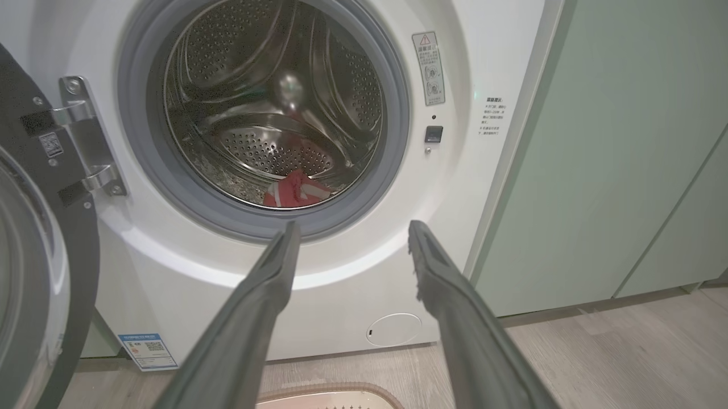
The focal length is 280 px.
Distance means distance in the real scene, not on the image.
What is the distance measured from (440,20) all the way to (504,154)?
7.80 inches

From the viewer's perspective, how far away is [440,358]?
1.965ft

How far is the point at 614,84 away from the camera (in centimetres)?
35.9

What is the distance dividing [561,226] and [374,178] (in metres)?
0.354

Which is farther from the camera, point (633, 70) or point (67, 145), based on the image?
point (633, 70)

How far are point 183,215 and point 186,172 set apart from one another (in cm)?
5.8

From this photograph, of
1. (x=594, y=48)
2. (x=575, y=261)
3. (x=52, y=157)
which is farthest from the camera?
(x=575, y=261)

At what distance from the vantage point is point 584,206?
470 millimetres

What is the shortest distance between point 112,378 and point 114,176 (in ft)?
1.593

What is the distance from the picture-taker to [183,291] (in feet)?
1.386

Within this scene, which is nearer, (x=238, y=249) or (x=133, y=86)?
(x=133, y=86)

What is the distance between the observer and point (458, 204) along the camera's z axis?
1.350 ft

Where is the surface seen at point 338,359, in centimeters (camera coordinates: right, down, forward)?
(-5.1, 34.7, 58.8)

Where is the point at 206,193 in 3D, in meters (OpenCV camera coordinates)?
(-0.221, -0.002, 0.396)

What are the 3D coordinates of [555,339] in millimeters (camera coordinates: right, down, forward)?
(461, 345, 653)

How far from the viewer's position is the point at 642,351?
62.8cm

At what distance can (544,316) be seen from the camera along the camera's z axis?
2.338ft

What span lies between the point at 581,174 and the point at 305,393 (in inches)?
21.00

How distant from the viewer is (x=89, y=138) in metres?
0.294

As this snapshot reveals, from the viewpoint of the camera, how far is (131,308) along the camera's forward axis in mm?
426

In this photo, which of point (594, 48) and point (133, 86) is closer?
point (133, 86)

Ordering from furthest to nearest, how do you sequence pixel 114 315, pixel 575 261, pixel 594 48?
pixel 575 261 > pixel 114 315 > pixel 594 48

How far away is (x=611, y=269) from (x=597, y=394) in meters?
0.259
